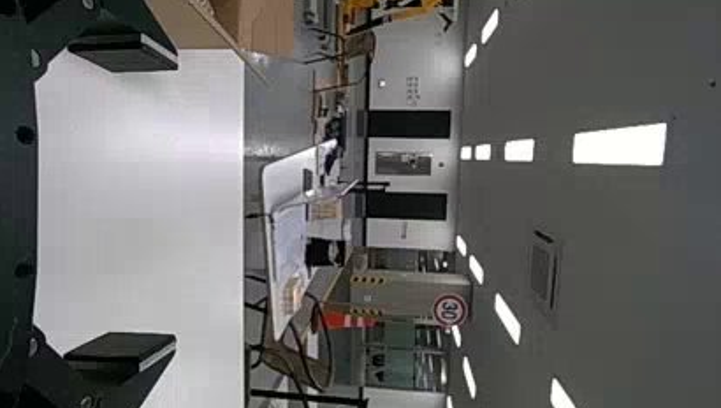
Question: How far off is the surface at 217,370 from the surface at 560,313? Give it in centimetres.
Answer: 398.2

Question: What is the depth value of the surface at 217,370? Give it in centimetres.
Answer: 62.1

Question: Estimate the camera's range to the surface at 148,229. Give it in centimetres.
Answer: 46.0

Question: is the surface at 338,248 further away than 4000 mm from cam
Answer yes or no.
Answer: No

